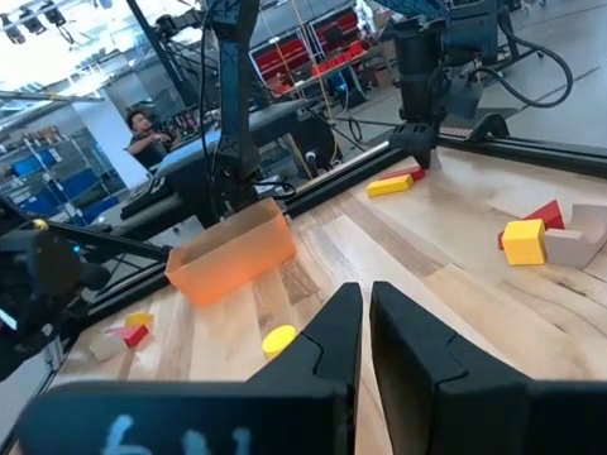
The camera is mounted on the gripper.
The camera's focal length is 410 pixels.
Operator: How far does the TCP still need to travel forward to reach the level of the yellow cube at (x=522, y=235) in centimetres? Write numbers in words.
Robot: twenty-four centimetres
Operator: Which way is the yellow cube at (x=522, y=235) from the gripper, left or right?
Robot: right
Operator: Operator question: is the yellow block at (x=276, y=336) on the right of the gripper? Write 1 for yes and 0 for no.
Robot: 0
Operator: Tell me whether the jaws would still fall short of the red block at (x=548, y=214) once pushed 20 centimetres along their axis. Write 1 for yes and 0 for no.
Robot: 1
Operator: how far is the red block at (x=548, y=214) off the gripper centerline, left or right in centimetres? Write numbers in words.
Robot: right: twenty centimetres
